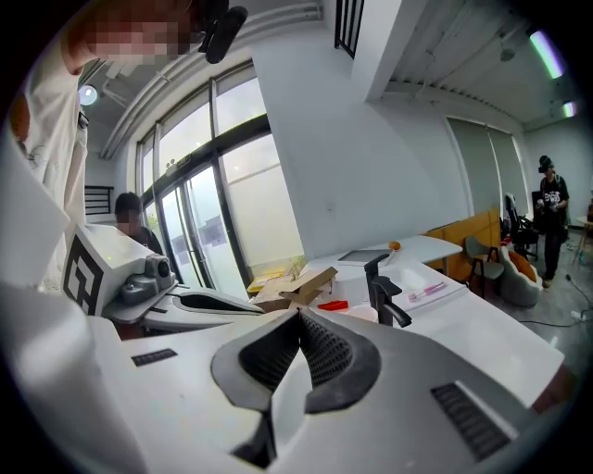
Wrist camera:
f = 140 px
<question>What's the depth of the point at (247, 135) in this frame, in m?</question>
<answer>1.70 m.</answer>
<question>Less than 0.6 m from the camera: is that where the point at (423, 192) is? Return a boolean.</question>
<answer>False</answer>
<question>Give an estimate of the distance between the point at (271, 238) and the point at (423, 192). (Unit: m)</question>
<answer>2.00 m.</answer>
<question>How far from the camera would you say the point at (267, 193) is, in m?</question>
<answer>1.81 m.</answer>
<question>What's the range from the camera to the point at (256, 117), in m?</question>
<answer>1.64 m.</answer>
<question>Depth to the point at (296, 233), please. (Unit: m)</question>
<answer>1.81 m.</answer>
